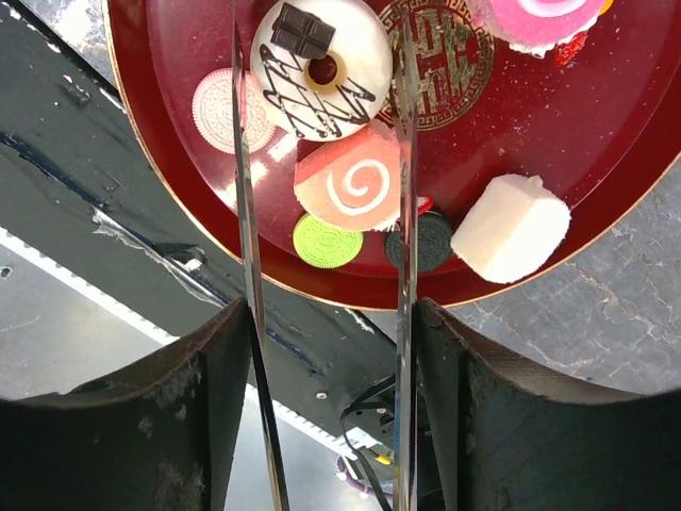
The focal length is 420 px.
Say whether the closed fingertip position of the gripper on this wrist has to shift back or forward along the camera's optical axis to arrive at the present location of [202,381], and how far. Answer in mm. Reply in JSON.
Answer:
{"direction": "back", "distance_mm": 58}

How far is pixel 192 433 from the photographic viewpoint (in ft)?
0.279

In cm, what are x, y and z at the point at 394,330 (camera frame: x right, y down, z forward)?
(4.4, 5.8, 33.2)

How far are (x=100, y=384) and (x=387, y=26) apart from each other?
0.201 meters

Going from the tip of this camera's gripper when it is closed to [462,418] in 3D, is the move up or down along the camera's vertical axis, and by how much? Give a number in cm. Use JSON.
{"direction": "down", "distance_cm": 1.9}

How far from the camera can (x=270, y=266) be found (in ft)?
0.864

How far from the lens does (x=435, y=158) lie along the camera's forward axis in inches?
9.70

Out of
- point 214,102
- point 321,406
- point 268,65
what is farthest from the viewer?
point 321,406

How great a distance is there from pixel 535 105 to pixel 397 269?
13.0cm

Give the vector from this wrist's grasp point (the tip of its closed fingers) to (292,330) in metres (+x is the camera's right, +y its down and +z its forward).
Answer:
(-0.034, 0.039, 0.172)

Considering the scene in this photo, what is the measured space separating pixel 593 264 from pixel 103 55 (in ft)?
1.120

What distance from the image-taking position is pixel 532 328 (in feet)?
1.122

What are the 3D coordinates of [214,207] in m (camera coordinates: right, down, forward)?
(-0.074, -0.030, 0.246)

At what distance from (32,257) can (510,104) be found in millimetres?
308

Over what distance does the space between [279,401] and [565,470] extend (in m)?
0.333

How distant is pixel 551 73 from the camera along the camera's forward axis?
0.736 feet

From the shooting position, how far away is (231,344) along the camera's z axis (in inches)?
4.52

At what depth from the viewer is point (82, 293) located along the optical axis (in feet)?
0.934

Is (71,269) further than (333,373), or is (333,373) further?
(333,373)

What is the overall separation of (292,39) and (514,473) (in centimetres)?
17.2

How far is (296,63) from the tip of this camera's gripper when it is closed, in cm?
10.9

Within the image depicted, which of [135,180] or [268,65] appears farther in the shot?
[135,180]

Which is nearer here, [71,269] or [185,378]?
[185,378]

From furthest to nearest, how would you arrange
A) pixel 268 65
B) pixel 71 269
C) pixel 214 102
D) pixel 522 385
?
pixel 71 269, pixel 214 102, pixel 268 65, pixel 522 385

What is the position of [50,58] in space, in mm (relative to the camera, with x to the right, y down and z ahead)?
(-144, -99, 206)

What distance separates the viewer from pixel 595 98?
23.4cm

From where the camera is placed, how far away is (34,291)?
0.281 m
